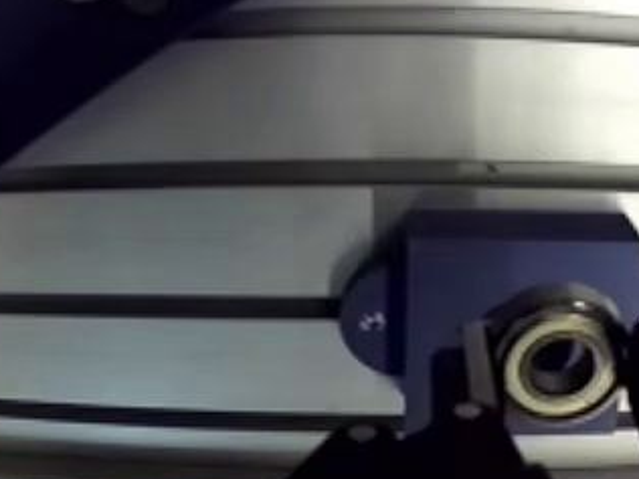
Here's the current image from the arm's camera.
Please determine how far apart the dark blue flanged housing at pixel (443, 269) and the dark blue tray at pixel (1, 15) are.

16.7 centimeters.

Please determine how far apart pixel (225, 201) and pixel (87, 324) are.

7.6 centimeters.

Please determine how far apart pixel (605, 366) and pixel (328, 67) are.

12.6 centimeters.

